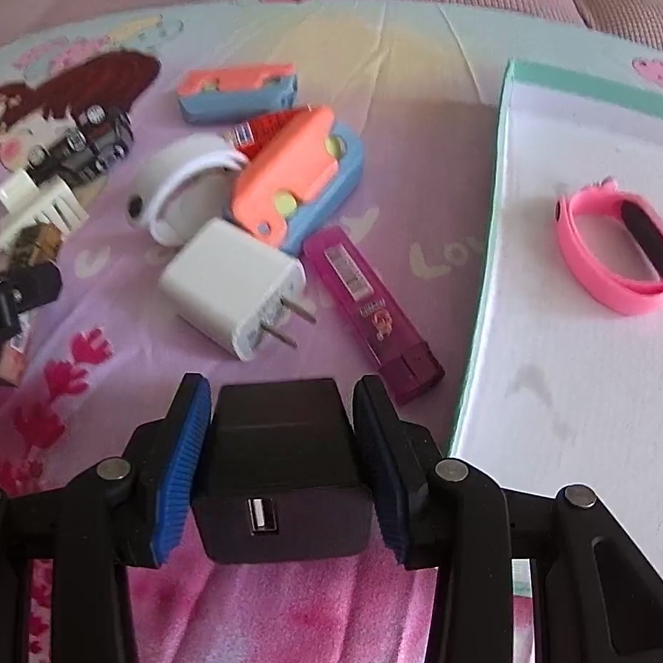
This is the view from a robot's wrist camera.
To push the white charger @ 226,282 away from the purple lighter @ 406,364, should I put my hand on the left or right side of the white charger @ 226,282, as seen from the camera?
Right.

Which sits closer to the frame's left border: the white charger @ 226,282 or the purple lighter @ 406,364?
The white charger.

